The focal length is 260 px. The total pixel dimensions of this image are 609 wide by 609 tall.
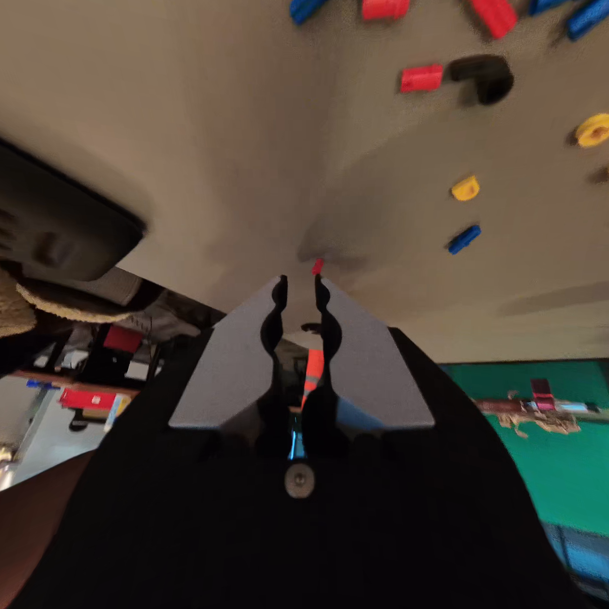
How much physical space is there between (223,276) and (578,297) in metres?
0.237

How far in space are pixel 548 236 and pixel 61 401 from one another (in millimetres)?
2366

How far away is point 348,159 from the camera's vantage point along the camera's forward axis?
96 mm

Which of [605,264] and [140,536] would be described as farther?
[605,264]

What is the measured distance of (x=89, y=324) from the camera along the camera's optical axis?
294.9 centimetres

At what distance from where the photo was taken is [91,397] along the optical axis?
1.682 m

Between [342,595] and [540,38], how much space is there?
12.1 centimetres

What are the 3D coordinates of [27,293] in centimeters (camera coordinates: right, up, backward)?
(-34.2, 1.3, -31.5)

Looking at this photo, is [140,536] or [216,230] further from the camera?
[216,230]

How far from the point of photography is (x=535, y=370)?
1.087 ft

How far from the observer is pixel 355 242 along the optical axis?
13.9 cm

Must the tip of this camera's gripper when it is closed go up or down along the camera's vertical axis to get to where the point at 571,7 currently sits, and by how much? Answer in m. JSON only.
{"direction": "up", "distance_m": 0.051}

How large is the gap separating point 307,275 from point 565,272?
14.7 cm

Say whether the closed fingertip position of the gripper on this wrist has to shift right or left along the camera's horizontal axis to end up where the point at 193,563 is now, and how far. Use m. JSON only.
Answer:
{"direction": "left", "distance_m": 0.016}

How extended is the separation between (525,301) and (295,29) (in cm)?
20.0

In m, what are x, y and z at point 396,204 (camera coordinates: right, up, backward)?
(0.040, 0.044, -0.112)

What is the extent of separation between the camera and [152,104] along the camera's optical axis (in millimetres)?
86

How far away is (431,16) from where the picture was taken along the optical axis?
0.060 m

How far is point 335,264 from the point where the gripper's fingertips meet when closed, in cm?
2.4

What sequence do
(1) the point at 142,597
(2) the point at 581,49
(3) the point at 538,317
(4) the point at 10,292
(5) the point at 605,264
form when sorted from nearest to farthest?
(1) the point at 142,597
(2) the point at 581,49
(5) the point at 605,264
(3) the point at 538,317
(4) the point at 10,292

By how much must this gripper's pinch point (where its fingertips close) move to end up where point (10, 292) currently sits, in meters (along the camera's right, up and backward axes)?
(-0.371, -0.001, -0.170)

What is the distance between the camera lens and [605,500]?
25.28 inches

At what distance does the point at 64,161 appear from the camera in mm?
111

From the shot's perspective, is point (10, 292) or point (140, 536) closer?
point (140, 536)

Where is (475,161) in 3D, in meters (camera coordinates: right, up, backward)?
(0.061, 0.051, -0.091)

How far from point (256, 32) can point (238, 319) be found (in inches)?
3.32

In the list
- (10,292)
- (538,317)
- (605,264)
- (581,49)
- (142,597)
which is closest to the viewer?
(142,597)
